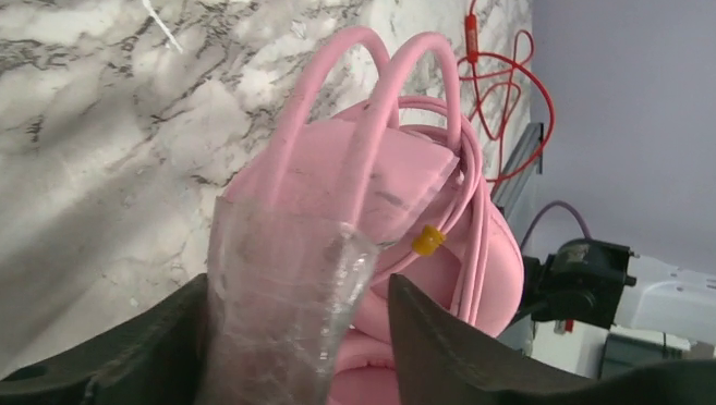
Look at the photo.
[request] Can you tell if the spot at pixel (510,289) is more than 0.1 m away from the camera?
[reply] yes
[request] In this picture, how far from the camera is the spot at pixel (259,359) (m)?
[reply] 0.107
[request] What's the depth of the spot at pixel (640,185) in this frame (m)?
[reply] 0.734
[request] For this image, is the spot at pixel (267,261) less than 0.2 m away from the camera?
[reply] yes
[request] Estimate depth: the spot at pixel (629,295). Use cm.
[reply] 45.6
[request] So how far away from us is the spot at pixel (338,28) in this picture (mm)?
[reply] 254
